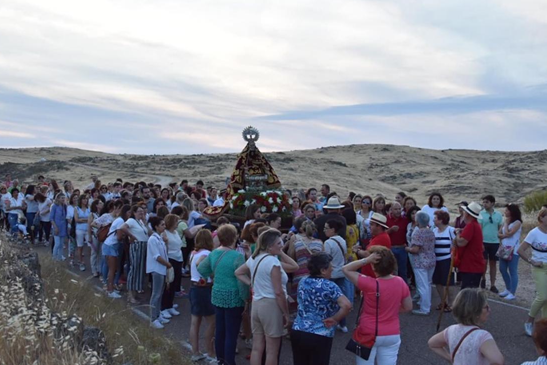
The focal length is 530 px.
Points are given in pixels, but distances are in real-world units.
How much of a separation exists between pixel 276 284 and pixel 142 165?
47137mm

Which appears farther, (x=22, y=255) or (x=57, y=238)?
(x=57, y=238)

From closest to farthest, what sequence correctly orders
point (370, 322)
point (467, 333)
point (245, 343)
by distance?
1. point (467, 333)
2. point (370, 322)
3. point (245, 343)

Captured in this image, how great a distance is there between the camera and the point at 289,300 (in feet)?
24.7

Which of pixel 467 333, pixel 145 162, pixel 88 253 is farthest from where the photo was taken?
pixel 145 162

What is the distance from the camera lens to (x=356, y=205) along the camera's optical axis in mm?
13111

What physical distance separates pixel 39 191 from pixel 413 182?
118 feet

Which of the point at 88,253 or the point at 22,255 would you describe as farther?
the point at 88,253

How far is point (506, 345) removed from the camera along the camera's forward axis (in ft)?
25.2

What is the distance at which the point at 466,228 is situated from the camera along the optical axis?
8.65 meters

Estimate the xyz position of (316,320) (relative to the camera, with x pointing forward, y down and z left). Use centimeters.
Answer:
(518, 134, -41)

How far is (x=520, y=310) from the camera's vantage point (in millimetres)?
9438

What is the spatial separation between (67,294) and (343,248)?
430 centimetres

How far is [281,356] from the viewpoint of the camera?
7377mm

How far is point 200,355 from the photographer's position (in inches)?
276

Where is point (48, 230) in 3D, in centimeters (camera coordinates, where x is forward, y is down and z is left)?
(1489, 137, 641)

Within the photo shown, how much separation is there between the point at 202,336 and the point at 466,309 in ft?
15.9

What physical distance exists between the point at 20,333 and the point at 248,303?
12.6 ft

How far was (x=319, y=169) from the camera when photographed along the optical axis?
4788cm

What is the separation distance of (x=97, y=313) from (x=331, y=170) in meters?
41.4

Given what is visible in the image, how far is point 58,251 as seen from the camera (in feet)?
43.0

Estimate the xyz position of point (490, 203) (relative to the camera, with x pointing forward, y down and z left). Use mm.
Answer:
(10833, 429, -4328)

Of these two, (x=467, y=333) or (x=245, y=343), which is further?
(x=245, y=343)
